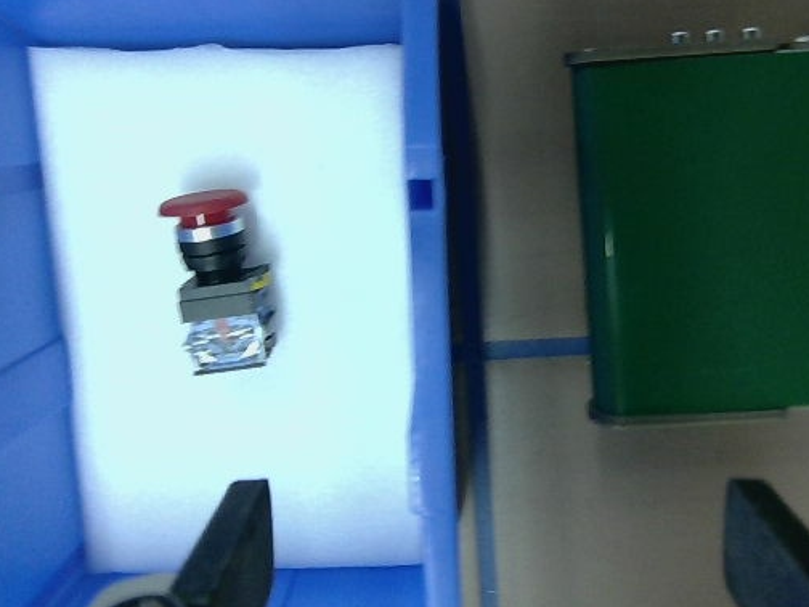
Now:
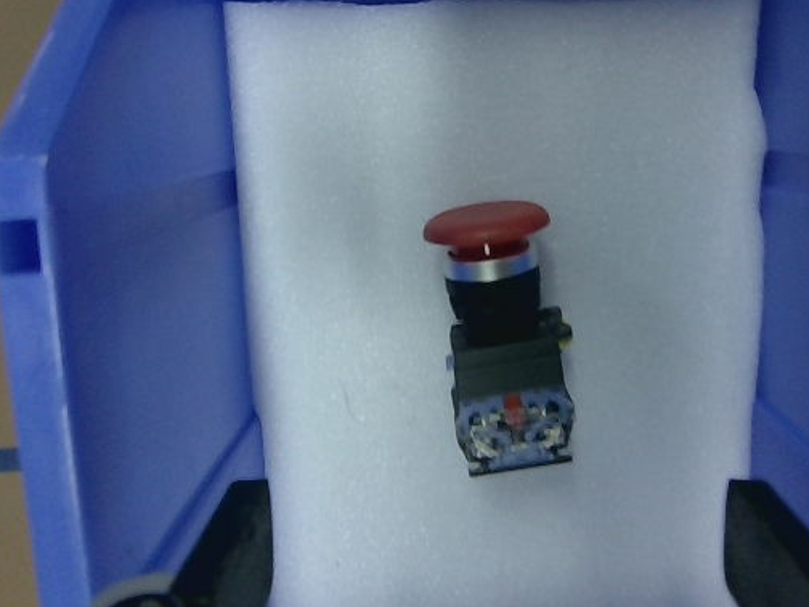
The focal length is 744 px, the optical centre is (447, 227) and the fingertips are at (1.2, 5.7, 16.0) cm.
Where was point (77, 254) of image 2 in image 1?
out of view
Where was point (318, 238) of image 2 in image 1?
[101, 211]
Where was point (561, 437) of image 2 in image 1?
[257, 349]
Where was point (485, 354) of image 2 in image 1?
[202, 291]
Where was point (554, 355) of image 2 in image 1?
[249, 294]
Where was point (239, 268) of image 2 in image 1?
[47, 232]
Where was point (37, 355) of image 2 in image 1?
out of view
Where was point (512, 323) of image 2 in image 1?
[224, 269]
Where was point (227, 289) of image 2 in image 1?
[31, 245]
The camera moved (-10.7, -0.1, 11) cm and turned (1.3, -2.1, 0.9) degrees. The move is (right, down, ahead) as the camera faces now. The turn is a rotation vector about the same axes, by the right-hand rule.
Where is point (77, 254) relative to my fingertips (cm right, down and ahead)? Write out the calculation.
In image 1: out of view, so can't triangulate
Depth ≈ 15.0 cm
Right of the camera = (x - centre x) * depth / focal length = (77 - 447) * 15.0 / 744 = -7.5 cm
Down from the camera = (y - centre y) * depth / focal length = (254 - 227) * 15.0 / 744 = 0.5 cm
Offset = (right, down, depth) - fingertips = (-7.5, 0.5, 15.0) - (1.2, 5.7, 16.0) = (-8.7, -5.2, -1.0) cm
Is that point where the fingertips would close? no
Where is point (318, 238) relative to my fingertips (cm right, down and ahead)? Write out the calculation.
In image 1: (101, 211)
Lens distortion: small
Corrected for the turn = (101, 211) rotated by (-1.3, 2.1, -0.9) degrees = (134, 233)
Disparity in x = 134 - 318 = -184 px
Pixels from centre = 134 - 447 = -313 px
Depth = (focal length * move right - pixels from centre * move ahead) / disparity = (744 * (-10.7) - (-313) * 11) / (-184) = (-7960.8 - (-3443)) / (-184) = -4517.8 / (-184) = 24.6 cm
Right of the camera = (x - centre x) * depth / focal length = (318 - 447) * 24.6 / 744 = -4.3 cm
Down from the camera = (y - centre y) * depth / focal length = (238 - 227) * 24.6 / 744 = 0.4 cm
Offset = (right, down, depth) - fingertips = (-4.3, 0.4, 24.6) - (1.2, 5.7, 16.0) = (-5.5, -5.3, 8.6) cm
Is that point where the fingertips would close? no
